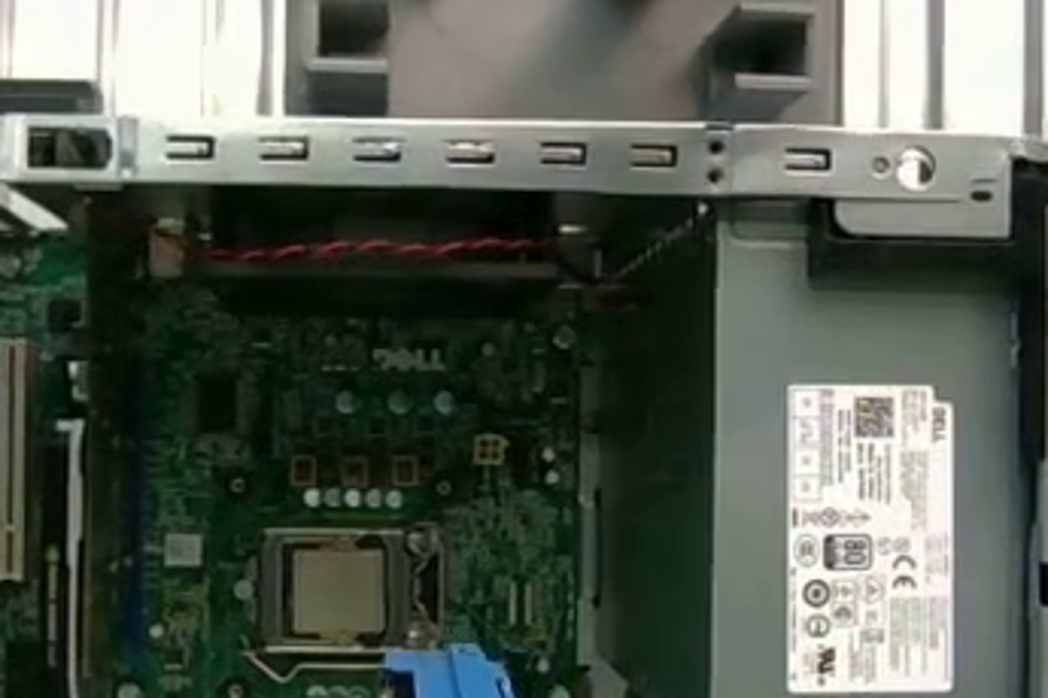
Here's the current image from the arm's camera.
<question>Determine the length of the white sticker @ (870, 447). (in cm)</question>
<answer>7.6</answer>
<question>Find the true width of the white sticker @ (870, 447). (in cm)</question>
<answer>4.2</answer>
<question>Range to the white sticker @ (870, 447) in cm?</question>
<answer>30.2</answer>
